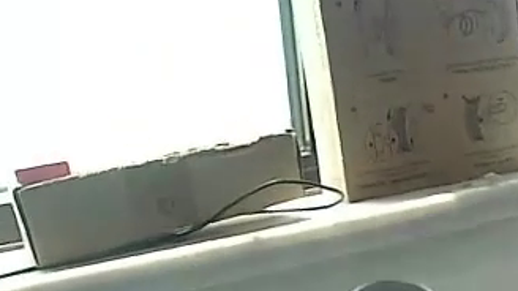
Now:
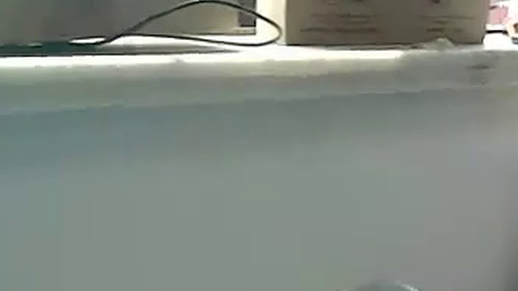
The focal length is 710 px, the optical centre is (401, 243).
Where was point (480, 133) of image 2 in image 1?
out of view
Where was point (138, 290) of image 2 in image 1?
out of view
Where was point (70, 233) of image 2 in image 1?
out of view
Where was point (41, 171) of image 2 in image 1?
out of view
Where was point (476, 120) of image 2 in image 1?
out of view
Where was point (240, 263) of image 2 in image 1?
out of view
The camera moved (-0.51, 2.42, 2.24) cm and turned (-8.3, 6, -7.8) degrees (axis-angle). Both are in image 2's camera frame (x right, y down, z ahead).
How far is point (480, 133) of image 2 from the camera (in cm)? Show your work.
Same point in image 1: out of view, so can't triangulate
Estimated depth ≈ 61.3 cm
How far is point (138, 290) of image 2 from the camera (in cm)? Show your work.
Same point in image 1: out of view, so can't triangulate
Estimated depth ≈ 48.7 cm
